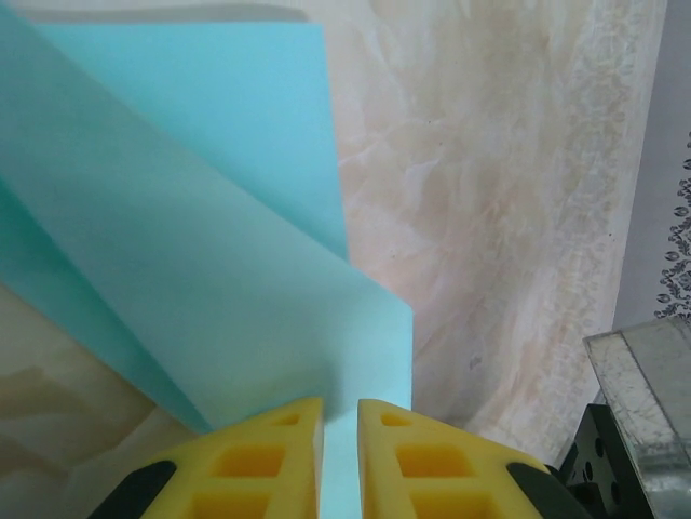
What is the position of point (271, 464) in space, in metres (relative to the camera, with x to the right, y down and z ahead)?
(-0.011, 0.034, 0.071)

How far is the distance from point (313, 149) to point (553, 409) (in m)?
0.35

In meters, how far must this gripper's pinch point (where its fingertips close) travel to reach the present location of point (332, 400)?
0.007

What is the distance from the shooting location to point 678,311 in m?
0.56

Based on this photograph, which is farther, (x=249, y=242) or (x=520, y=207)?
(x=520, y=207)

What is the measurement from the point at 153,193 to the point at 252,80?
0.03 metres

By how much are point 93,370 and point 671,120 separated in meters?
0.65

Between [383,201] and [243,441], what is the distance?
7.7 cm

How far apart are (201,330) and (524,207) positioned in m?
0.18

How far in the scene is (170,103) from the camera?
0.231ft

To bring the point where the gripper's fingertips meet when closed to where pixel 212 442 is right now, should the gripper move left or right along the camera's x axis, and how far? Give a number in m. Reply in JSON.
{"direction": "left", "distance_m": 0.022}

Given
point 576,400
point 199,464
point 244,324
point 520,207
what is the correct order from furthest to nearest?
point 576,400, point 520,207, point 244,324, point 199,464

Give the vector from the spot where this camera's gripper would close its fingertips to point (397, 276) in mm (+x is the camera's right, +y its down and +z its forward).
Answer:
(18, -30, 42)

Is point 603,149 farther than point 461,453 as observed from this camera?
Yes

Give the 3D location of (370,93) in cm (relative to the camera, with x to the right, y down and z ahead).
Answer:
(0.8, -4.4, 11.1)

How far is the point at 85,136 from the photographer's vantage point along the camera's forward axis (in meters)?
0.06

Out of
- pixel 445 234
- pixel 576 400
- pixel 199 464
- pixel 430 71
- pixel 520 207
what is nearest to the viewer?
pixel 199 464

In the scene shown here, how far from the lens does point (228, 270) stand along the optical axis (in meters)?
0.08

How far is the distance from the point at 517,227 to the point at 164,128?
186 mm

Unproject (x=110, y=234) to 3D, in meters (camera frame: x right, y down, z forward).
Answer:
(-0.036, -0.005, 0.066)

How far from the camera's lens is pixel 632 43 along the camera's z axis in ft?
1.15

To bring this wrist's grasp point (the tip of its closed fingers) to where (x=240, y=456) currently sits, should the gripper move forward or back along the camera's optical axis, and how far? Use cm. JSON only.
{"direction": "back", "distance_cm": 2.3}

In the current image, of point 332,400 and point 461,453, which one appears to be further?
point 332,400

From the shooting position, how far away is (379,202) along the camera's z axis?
0.12 meters

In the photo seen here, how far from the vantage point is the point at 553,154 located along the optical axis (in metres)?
0.24

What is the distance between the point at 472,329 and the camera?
0.19 m

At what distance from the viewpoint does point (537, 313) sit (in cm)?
26.5
